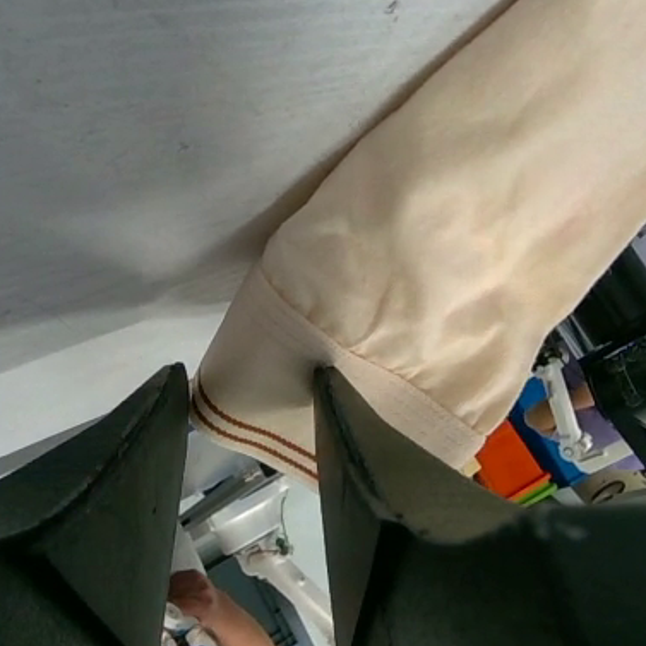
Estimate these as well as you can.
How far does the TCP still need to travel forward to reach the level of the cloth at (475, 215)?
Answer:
1.5 centimetres
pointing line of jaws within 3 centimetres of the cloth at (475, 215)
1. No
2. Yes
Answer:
1
